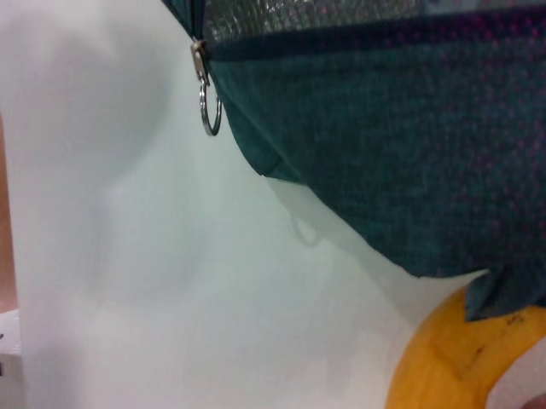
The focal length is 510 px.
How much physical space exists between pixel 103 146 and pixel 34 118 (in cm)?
5.1

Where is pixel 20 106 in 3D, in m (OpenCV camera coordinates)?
(-0.158, -0.061, 0.319)

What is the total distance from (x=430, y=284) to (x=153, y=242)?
14.4 cm

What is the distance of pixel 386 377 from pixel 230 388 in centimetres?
7.4

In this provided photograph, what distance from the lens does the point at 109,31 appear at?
1.066 feet

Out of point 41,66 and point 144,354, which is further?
point 41,66

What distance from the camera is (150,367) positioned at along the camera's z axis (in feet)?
0.85

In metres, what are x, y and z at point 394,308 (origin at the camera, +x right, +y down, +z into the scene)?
(0.055, 0.049, 0.248)

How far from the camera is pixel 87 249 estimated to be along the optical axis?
0.28 meters

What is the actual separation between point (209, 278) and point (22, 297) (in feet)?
0.34

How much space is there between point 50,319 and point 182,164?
4.26 inches

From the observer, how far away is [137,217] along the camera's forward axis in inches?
11.18

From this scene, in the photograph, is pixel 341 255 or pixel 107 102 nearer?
pixel 341 255

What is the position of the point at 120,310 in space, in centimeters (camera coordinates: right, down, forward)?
(-8.3, 5.5, 27.1)

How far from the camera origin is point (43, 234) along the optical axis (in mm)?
291

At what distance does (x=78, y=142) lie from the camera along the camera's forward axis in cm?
30.4

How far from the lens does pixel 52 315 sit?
0.28 meters

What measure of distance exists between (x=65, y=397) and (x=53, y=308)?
4.6 cm

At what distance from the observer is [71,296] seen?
27.8 cm

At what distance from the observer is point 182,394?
10.01 inches
